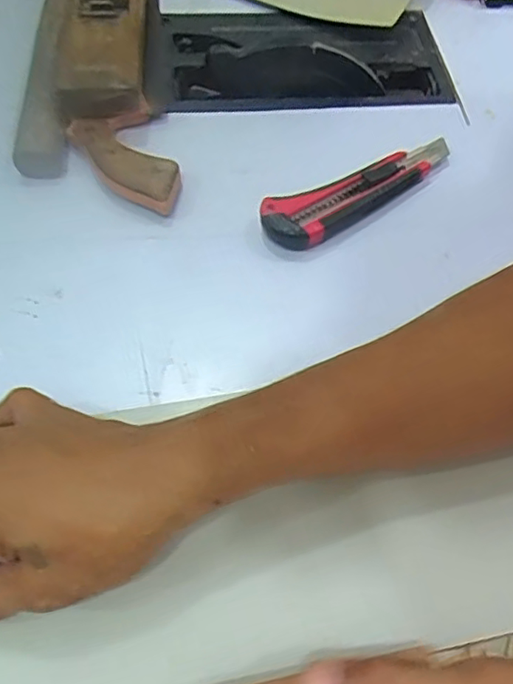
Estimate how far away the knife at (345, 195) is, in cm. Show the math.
Edges: (260, 224), (447, 158)
True size across the view ≈ 14.4 cm
Apparent size = √((447 - 260)² + (224 - 158)²) = 198 px
Focal length ≈ 590 px
Distance = focal length · true size / apparent size = 590 · 14.4 / 198 = 42.9 cm
